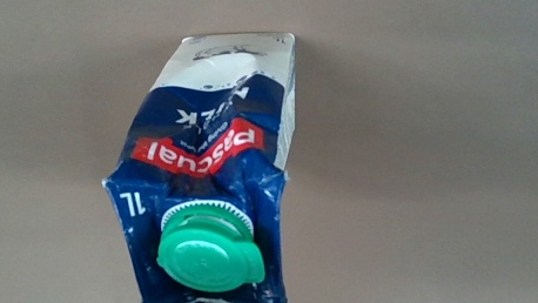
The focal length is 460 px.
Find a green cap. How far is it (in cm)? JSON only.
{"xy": [208, 253], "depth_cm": 14.0}
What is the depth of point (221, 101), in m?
0.196
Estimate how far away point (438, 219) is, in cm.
37.0
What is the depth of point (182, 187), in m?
0.150
